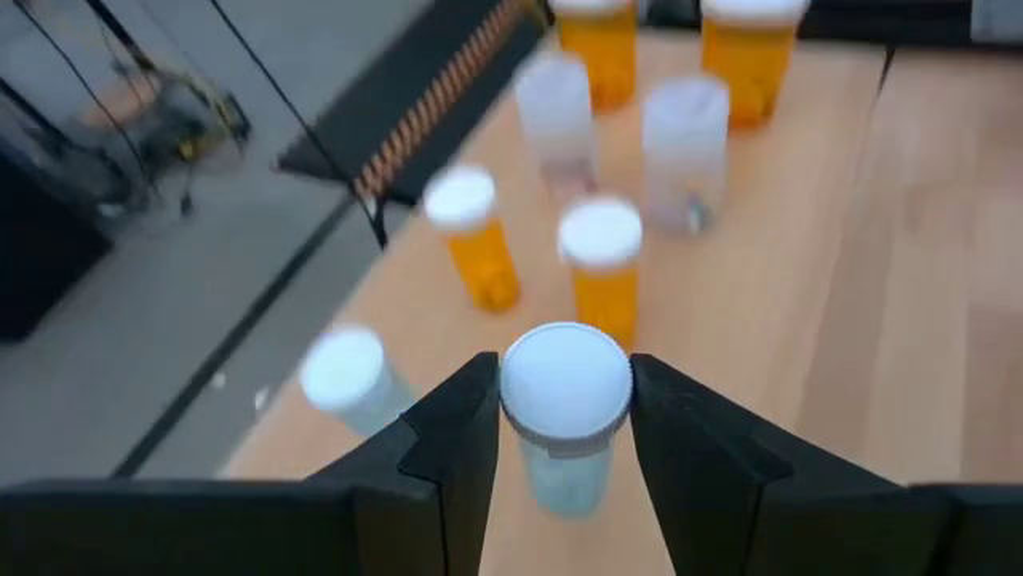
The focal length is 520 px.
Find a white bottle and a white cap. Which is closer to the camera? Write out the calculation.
White bottle: pixel (688, 103), depth ≈ 19.2 cm
White cap: pixel (566, 370), depth ≈ 10.3 cm
Compare the depths: 10.3 < 19.2
Closer to the camera: white cap
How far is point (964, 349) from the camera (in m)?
0.320
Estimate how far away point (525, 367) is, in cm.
10.4
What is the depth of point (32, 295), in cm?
181.1
